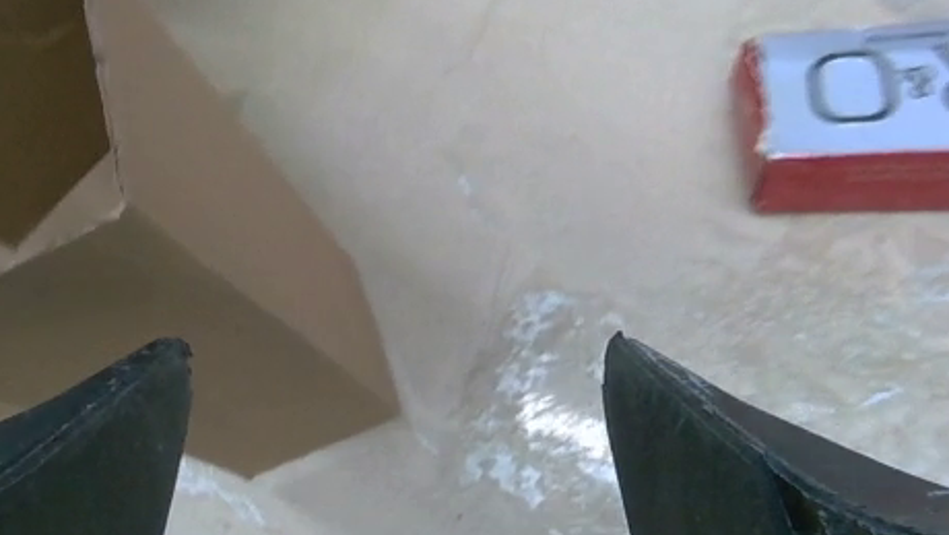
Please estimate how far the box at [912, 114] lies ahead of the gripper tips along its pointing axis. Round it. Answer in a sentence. Moving straight along its axis, the tool tip reaches the level of the box at [912, 114] after 11 centimetres.
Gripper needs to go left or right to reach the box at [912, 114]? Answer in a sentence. To bring the tool in line with the box at [912, 114], nudge it right.
